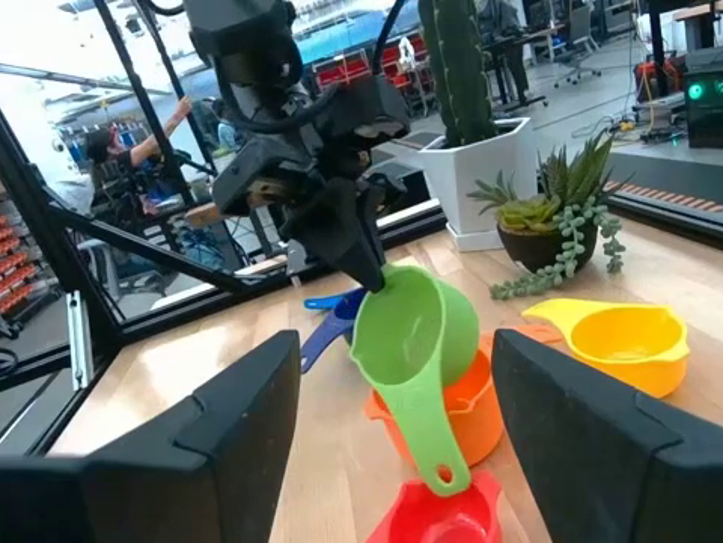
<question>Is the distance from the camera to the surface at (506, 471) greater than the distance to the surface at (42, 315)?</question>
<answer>no</answer>
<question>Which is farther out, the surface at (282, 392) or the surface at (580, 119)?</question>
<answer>the surface at (580, 119)</answer>
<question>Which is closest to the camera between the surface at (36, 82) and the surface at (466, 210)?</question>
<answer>the surface at (466, 210)</answer>
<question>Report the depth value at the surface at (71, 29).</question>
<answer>13.8 feet</answer>
